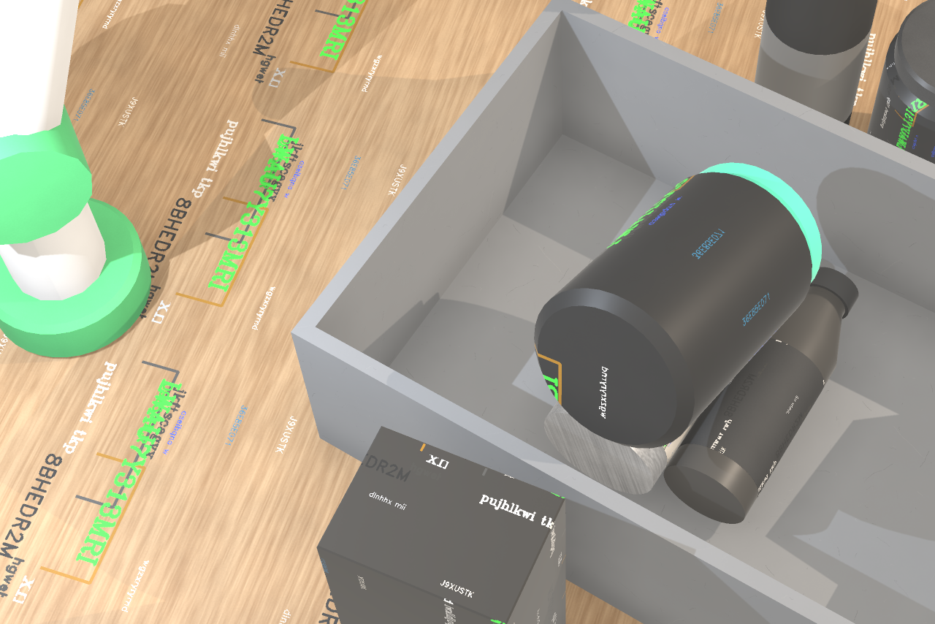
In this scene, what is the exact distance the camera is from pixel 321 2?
1145 millimetres

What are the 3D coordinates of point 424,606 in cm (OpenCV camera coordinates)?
(-1.9, 13.2, 77.4)

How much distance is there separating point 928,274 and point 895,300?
1.42 inches

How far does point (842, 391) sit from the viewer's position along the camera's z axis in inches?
38.37

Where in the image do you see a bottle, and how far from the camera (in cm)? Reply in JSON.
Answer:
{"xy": [762, 407], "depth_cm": 91.8}

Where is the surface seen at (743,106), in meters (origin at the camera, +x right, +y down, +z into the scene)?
(0.152, -0.113, 0.949)

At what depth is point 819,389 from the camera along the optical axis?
3.093 ft

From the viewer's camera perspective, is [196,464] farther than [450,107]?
No

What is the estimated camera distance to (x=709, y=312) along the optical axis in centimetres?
80.8

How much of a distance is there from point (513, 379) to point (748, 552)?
0.543ft

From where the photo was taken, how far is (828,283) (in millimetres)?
965

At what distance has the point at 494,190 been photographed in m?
1.016

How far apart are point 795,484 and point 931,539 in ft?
0.254

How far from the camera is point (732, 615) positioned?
83.4 centimetres

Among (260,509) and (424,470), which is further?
(260,509)

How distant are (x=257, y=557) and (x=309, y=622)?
0.159 feet

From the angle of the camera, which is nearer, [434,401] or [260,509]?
[434,401]

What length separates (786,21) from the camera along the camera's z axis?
0.947 m
